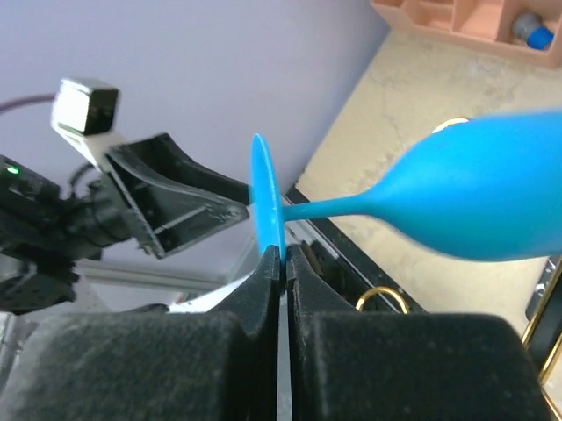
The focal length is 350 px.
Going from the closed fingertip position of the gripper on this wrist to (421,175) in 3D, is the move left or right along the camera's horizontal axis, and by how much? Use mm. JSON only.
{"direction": "right", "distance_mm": 63}

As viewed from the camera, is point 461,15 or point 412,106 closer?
point 461,15

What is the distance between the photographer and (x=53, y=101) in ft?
1.742

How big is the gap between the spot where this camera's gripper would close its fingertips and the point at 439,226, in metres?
0.072

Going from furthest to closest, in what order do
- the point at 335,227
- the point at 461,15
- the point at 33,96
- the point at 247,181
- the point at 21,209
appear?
the point at 247,181 > the point at 335,227 > the point at 461,15 > the point at 33,96 > the point at 21,209

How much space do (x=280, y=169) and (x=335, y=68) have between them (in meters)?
0.251

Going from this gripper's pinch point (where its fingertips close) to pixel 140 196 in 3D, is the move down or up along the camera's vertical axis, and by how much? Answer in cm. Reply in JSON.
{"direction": "up", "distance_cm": 3.2}

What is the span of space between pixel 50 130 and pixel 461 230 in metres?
0.625

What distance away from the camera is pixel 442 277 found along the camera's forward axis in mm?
522

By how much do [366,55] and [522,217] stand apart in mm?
709

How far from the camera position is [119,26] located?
519mm

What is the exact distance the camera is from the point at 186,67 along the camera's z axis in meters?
0.597

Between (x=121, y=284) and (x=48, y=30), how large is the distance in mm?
488

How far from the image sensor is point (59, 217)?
0.317 m

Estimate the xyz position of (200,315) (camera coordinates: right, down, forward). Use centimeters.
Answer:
(-0.9, 1.0, 3.5)

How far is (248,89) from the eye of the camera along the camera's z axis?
673mm

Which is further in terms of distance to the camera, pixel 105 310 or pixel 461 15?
pixel 461 15

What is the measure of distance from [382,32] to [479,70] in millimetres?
273

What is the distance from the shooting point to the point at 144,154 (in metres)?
0.315

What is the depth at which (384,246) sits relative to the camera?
1.993 feet

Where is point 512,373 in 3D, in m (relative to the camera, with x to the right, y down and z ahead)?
(0.020, 0.014, 0.031)

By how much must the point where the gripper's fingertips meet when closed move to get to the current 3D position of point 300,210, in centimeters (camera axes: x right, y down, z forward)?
(0.7, -1.8, 0.7)

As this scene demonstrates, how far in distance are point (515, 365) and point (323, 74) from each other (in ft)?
2.525

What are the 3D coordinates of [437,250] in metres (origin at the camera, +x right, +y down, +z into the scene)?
(0.076, 0.018, 0.173)

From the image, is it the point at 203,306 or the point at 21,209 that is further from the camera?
the point at 203,306

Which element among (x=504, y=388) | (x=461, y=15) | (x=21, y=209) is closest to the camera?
(x=504, y=388)

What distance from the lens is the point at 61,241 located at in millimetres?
327
